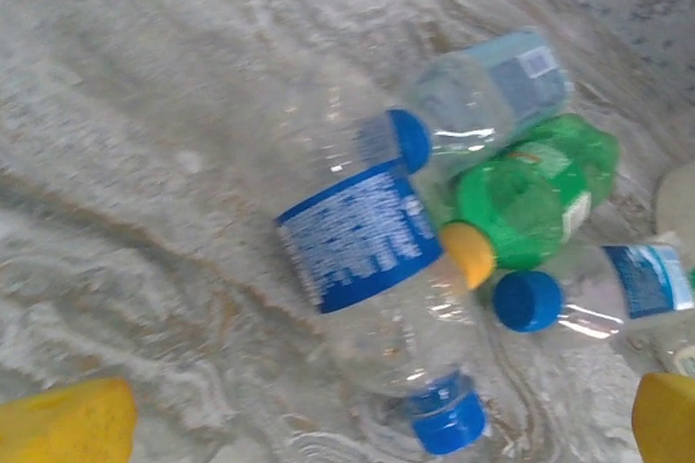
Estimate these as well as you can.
If I pad the canvas so the green bottle located at (x=524, y=201) ends up centred, which side needs no padding, right or left?
Options: right | left
left
Along the camera's left-right direction, which way would the green bottle located at (x=524, y=201) have to move to get closer to the blue-labelled bottle located at (x=397, y=306): right or left?
Options: right | left
left
